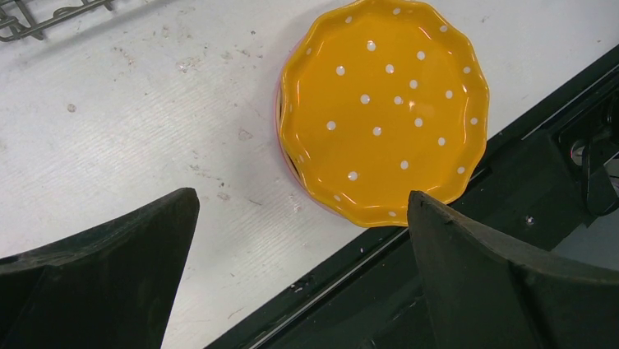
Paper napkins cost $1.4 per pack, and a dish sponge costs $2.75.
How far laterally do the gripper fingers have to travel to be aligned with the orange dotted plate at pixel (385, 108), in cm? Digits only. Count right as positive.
+6.6
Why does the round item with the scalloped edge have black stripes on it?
It doesn't have black stripes; it has white dots.
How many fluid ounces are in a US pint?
16 US fluid ounces
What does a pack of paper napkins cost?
$1.4
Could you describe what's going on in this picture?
A yellow-orange dish with white dots and a wavy rim sits near the edge of a pale, marked surface. Two dark gripper fingers reach in from the bottom corners, and part of a metal rack shows at the top left. Beyond the surface's edge there is something dark with a cable beside it.
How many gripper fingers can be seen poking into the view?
Two gripper fingers are visible.
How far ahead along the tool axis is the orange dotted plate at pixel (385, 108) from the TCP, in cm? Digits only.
15.0
